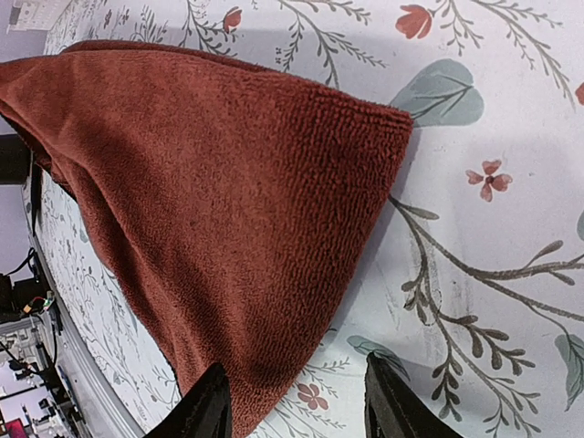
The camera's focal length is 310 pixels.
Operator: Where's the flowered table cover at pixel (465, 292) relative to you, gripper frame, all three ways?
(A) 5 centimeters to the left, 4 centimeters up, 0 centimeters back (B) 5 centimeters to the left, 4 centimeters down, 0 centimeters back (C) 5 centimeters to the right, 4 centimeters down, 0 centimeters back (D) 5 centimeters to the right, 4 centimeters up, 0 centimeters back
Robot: D
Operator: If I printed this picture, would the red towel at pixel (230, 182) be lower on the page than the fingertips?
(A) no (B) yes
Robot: A
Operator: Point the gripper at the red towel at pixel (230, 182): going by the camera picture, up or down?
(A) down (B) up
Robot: B
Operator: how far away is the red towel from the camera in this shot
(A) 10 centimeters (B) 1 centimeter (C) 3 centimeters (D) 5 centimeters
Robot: A
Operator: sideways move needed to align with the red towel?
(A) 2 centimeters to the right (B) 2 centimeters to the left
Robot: B
